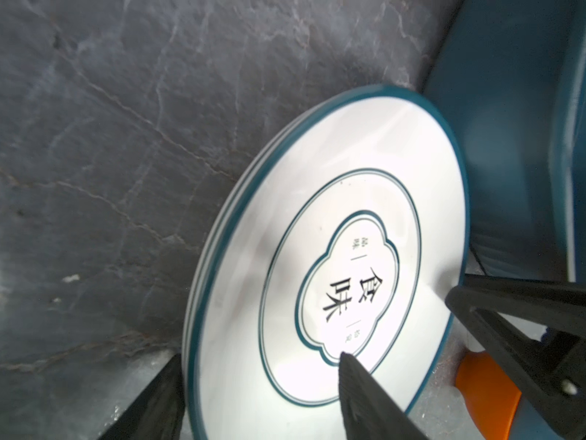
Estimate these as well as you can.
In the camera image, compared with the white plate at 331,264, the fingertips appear lower.
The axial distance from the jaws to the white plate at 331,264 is 4.2 centimetres.
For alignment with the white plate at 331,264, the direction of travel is right.
